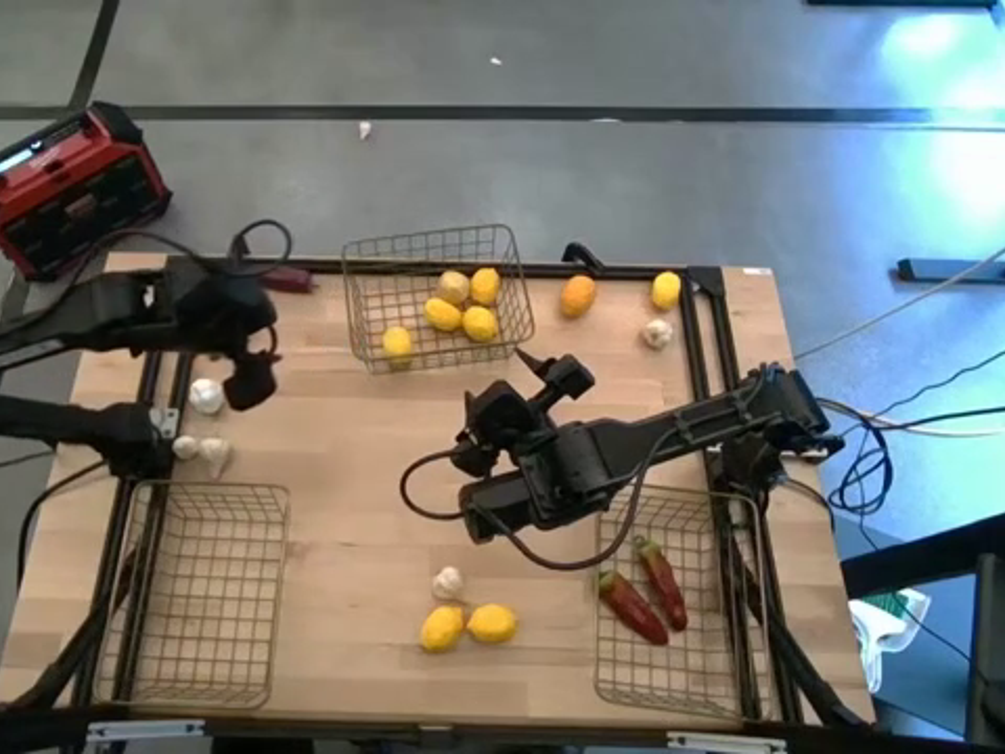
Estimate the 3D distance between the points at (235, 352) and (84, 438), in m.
0.246
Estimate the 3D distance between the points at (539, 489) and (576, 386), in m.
0.142
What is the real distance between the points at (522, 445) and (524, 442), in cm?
0.3
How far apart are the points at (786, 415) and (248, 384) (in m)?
0.584
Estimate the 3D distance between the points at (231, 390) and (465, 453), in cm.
30.1
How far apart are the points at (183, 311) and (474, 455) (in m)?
0.353
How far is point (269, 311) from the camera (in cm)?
78.6
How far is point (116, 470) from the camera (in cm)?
94.2
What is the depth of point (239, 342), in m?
0.806
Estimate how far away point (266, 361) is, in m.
0.838
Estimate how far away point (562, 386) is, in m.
0.717
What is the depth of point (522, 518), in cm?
65.2
